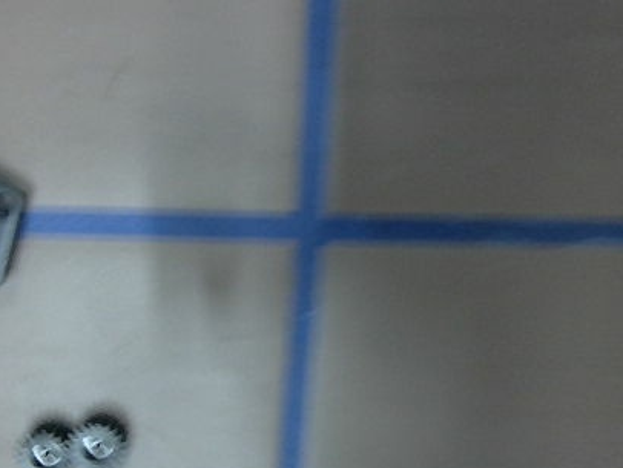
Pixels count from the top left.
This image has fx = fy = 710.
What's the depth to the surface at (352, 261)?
Approximately 28.3 centimeters.
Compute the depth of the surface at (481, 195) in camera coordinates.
Approximately 28.5 centimeters.
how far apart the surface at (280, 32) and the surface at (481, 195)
Approximately 9.9 centimeters.
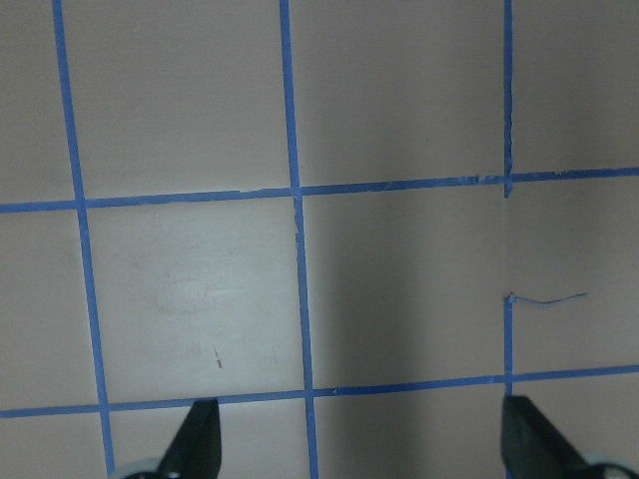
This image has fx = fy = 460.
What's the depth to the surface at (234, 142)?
Approximately 51.2 centimeters.
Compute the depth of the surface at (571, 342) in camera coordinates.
Approximately 55.8 centimeters.
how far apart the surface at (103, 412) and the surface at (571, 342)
Approximately 56.4 centimeters.
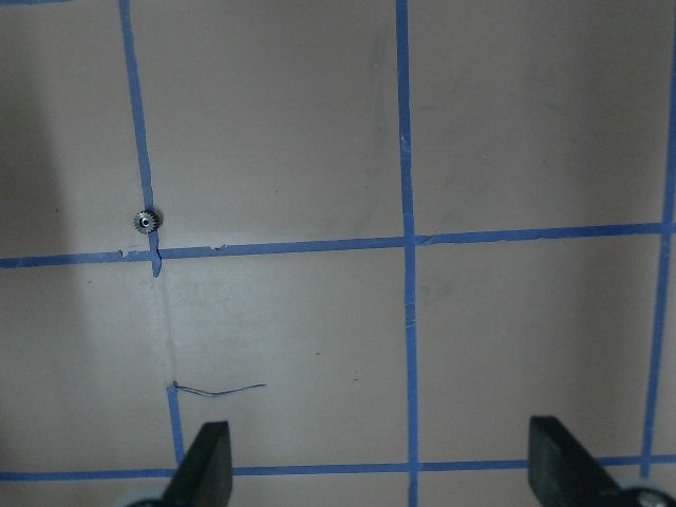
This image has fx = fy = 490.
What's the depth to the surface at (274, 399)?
Approximately 50.7 centimeters.
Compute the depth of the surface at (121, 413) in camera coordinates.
Approximately 51.6 centimeters.
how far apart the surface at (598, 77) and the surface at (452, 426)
Approximately 35.9 centimeters.
